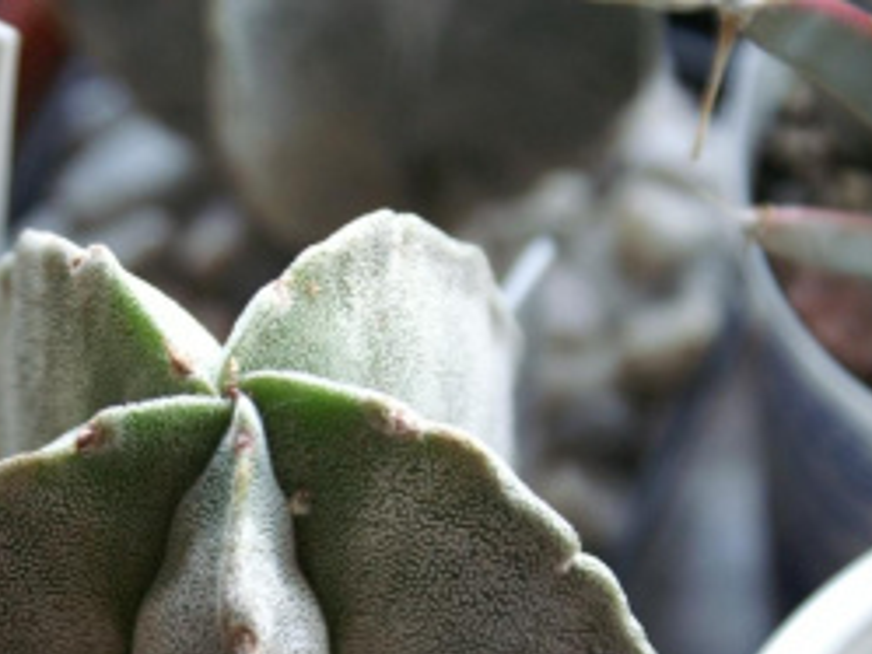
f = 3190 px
Please report the distance between the lens and the gray plastic pot at pixel 835,410. (in centimeters) 28.4 cm
